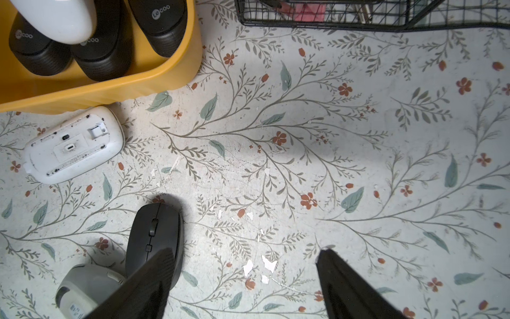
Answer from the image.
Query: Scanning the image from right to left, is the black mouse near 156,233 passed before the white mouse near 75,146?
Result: yes
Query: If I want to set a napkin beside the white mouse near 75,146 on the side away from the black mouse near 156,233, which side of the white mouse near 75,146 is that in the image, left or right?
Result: left
